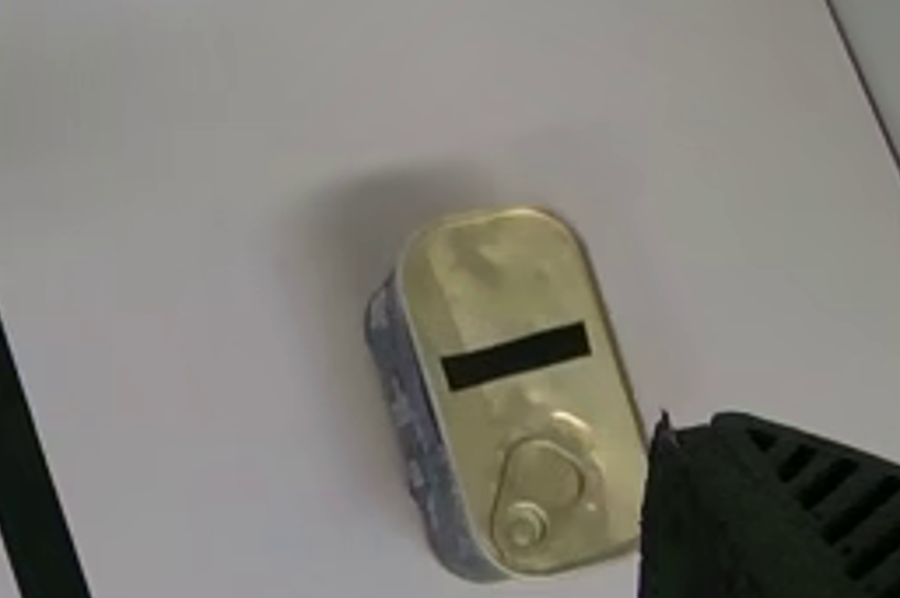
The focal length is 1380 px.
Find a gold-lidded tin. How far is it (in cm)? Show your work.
Location: (520, 393)
Edge pixels: (457, 216), (561, 572)
Apparent span = sqrt((561 - 457)^2 + (572 - 216)^2) = 371 px
True span: about 9.9 cm
Depth = focal length * true span / apparent span = 1380 * 9.9 / 371 = 36.8 cm
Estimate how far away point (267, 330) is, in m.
0.407
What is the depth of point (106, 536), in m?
0.384
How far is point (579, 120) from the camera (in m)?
0.445
